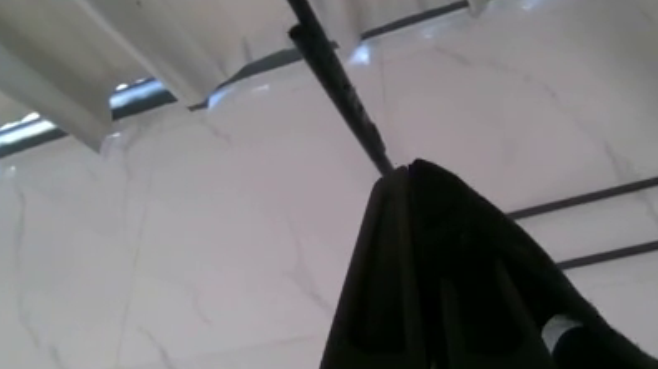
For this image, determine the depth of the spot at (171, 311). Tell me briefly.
About 1.44 m.
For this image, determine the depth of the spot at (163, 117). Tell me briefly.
About 1.86 m.
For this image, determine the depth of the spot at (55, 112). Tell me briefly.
About 1.76 m.
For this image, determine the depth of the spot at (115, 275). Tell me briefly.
About 1.58 m.
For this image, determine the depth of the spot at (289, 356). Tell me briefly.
About 1.24 m.
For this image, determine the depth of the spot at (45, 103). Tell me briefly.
About 1.74 m.
